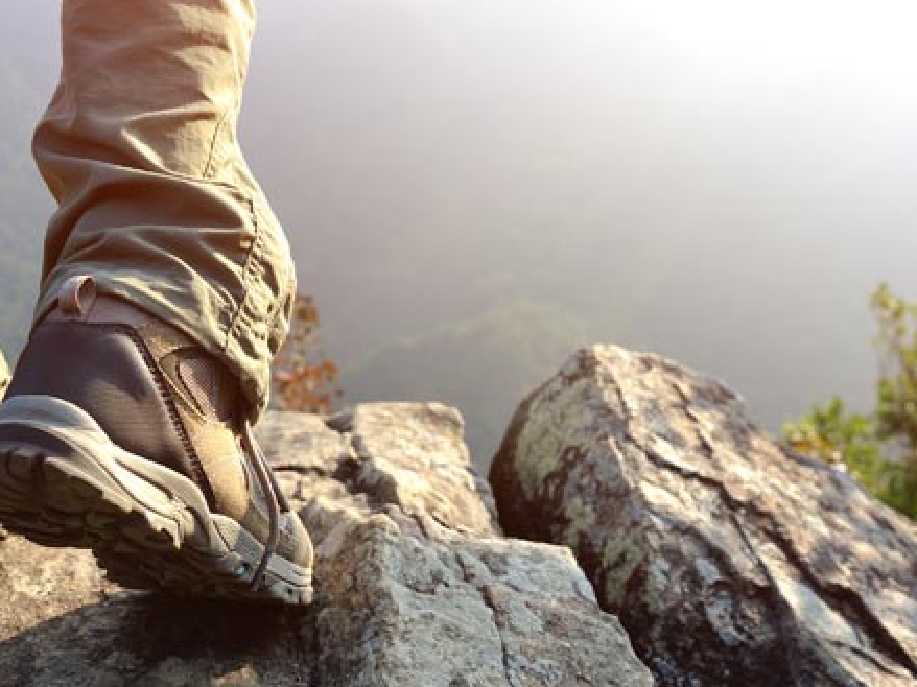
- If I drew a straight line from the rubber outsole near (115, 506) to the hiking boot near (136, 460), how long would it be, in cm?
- About 3 centimetres apart.
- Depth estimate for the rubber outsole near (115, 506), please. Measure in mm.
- The camera is 625 millimetres from the rubber outsole near (115, 506).
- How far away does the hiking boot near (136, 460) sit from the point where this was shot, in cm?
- Looks like 65 centimetres.
